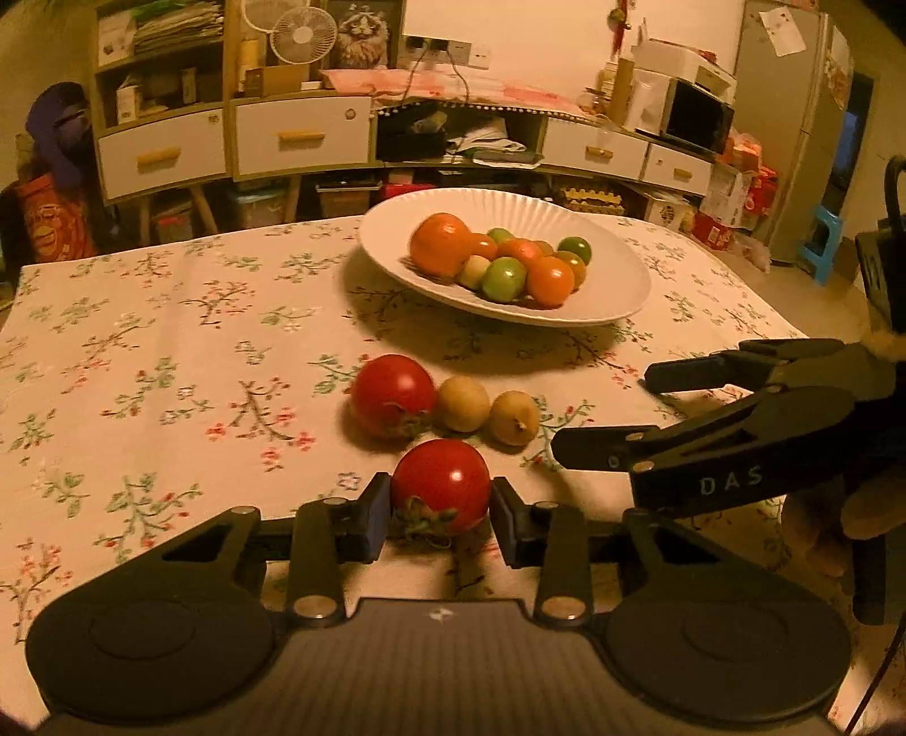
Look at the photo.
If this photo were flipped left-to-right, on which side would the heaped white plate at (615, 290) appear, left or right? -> left
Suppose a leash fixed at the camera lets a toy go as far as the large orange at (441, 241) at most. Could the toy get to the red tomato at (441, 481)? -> yes
